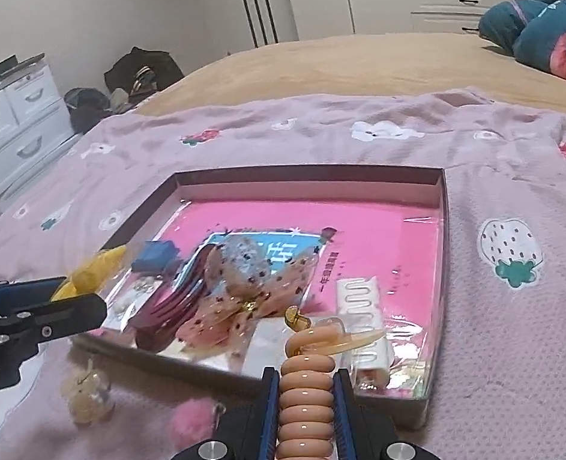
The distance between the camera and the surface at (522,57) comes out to 0.82 m.
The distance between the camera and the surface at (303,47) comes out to 1.31 m.
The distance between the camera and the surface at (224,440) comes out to 0.08 m.
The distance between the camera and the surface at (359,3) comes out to 2.12 m.
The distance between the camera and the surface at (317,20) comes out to 2.29 m.
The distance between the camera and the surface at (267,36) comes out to 2.99 m.
